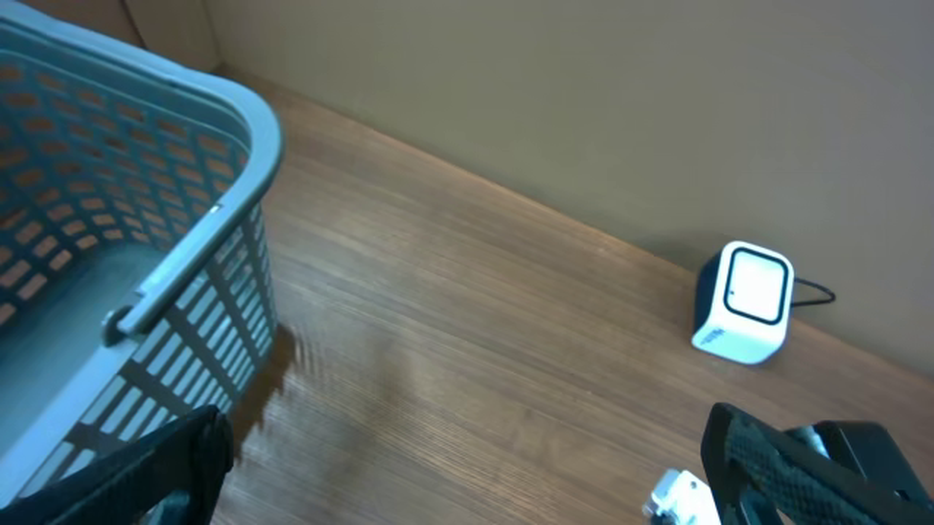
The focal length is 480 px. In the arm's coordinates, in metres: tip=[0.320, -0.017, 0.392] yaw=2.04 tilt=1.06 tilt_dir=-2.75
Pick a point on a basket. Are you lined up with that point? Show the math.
Basket: at (140, 140)
Where the gripper would land if lowered vertically: below the image
Offset right in the image ≈ -0.233 m
Offset up in the image ≈ 0.261 m
Image right, in the arm's axes = (cos(yaw), sin(yaw)) = (cos(2.04), sin(2.04)) = (-0.452, 0.892)
Image up, in the arm's axes = (-sin(yaw), cos(yaw)) = (-0.892, -0.452)
Move = offset right × image right + offset up × image up = -0.233 × (-0.452, 0.892) + 0.261 × (-0.892, -0.452) = (-0.127, -0.326) m
Target = tip + move = (0.320, -0.017) + (-0.127, -0.326) = (0.193, -0.343) m
Distance to move = √((-0.127)² + (-0.326)²) = 0.350 m
Lined up (within 0.02 m)? 0.350 ≥ 0.02, so no
